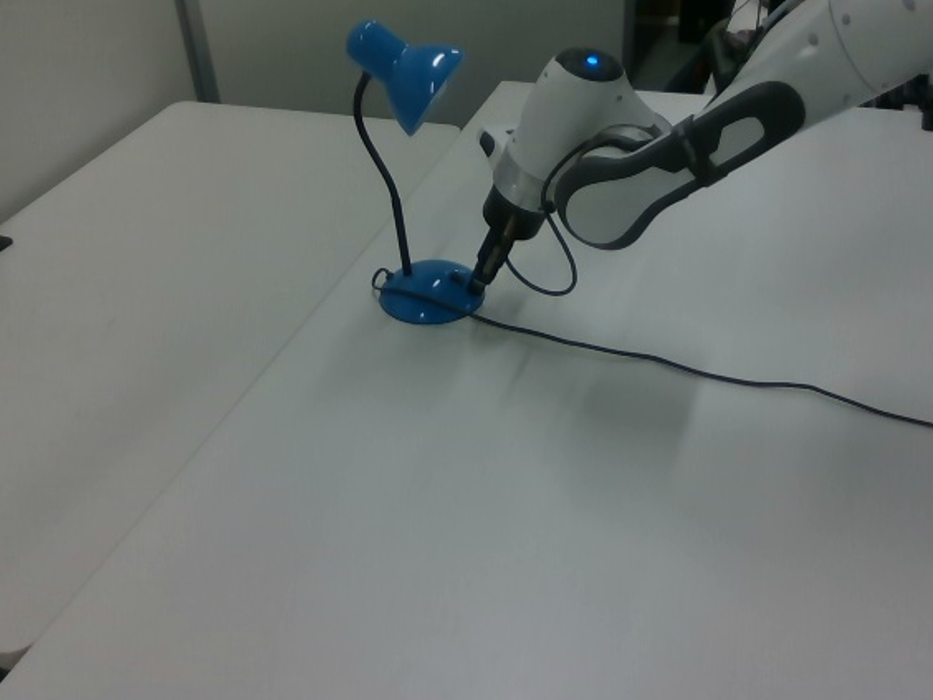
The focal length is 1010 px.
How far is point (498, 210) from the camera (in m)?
1.17
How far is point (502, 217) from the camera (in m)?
1.18
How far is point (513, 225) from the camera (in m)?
1.18
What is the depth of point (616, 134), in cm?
104.8
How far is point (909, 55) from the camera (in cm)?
86.4
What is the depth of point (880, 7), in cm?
85.4
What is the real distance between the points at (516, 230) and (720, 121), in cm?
31.3
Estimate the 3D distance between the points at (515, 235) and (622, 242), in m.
0.19
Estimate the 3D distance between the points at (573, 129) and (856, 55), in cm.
28.9
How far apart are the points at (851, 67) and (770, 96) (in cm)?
7.2
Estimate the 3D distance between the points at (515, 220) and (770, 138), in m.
0.33
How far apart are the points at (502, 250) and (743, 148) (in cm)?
34.7
